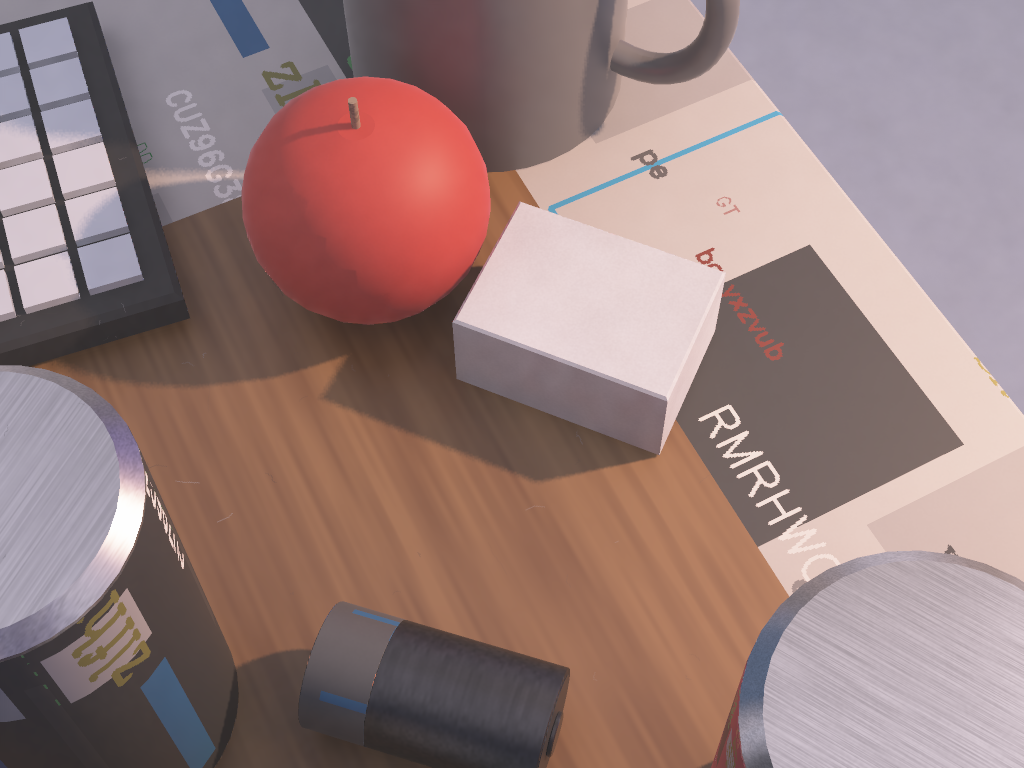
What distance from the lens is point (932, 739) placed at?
0.923 ft

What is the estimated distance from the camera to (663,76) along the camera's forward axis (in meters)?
0.48

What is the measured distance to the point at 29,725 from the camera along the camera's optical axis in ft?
1.02

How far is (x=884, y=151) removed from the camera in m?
1.63

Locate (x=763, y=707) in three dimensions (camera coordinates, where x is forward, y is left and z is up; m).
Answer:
(0.285, -0.047, -0.060)

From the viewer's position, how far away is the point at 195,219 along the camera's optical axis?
483 millimetres

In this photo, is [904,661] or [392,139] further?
[392,139]

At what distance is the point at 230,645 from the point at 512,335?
4.45 inches

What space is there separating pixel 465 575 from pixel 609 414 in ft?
0.20

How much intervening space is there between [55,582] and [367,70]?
0.786 feet

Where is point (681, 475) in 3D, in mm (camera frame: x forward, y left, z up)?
(434, -48, -26)

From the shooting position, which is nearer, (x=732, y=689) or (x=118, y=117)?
(x=732, y=689)

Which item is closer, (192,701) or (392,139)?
(192,701)

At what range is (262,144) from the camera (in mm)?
427

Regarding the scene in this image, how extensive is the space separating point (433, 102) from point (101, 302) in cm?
11.5

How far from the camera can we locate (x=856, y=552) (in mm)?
422

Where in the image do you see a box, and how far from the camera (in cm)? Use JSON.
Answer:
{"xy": [587, 326], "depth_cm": 42.3}

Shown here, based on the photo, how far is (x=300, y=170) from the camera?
16.29 inches
